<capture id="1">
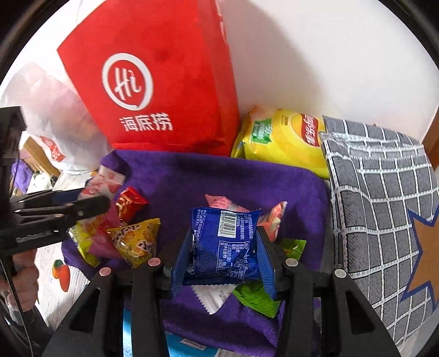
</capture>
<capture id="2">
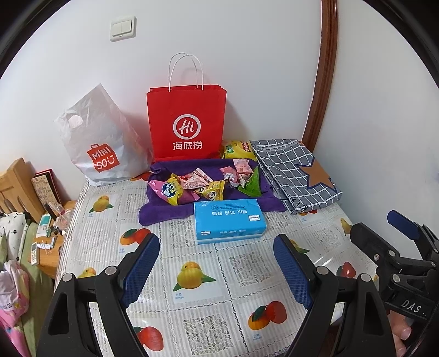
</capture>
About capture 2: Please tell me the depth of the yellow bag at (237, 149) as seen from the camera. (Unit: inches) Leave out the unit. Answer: 24.1
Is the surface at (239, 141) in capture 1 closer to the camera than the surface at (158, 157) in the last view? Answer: Yes
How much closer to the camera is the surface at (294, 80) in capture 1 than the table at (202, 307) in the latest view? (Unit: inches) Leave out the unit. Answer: 2.2
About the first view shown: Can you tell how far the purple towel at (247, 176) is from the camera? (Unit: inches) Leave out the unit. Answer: 8.3
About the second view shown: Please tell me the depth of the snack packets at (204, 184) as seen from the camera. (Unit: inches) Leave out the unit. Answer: 17.7
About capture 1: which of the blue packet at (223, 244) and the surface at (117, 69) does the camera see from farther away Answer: surface at (117, 69)
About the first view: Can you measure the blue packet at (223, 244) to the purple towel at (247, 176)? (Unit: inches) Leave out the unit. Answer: 4.8
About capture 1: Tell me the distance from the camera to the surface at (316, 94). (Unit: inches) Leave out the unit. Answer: 8.5
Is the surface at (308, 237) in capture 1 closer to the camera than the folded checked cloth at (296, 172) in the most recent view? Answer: Yes
